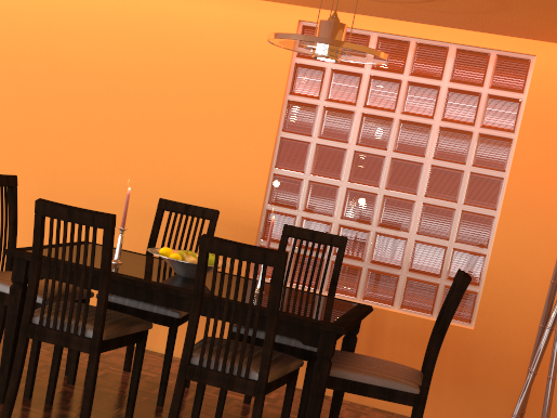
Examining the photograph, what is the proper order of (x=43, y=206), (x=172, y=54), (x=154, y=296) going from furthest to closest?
(x=172, y=54) → (x=154, y=296) → (x=43, y=206)

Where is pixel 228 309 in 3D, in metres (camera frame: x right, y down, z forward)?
(-0.17, 0.34, 3.24)

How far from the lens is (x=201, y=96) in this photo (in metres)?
4.71

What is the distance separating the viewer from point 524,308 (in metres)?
4.38

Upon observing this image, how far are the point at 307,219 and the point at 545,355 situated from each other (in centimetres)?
125

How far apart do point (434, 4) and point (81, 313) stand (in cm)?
168

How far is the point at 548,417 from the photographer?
4.03 m

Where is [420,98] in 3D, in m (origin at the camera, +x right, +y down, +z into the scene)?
(0.64, -0.50, 4.49)

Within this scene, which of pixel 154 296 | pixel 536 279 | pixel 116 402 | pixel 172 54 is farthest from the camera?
pixel 172 54

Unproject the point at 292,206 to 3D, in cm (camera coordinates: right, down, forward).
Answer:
(7, -1, 464)

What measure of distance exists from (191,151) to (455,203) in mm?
1288

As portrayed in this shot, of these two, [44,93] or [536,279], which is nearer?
[536,279]

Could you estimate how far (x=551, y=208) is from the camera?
435cm

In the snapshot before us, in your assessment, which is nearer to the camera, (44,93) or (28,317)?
(28,317)

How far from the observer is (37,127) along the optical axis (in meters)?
4.91

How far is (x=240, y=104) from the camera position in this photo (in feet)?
15.3

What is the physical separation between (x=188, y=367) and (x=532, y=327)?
195 cm

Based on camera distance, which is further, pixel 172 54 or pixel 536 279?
pixel 172 54

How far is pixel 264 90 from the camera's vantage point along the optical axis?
4642 millimetres

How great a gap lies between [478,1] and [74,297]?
66.7 inches

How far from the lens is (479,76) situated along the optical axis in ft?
14.5

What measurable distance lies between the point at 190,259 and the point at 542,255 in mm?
1718

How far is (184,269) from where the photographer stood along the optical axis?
351 centimetres
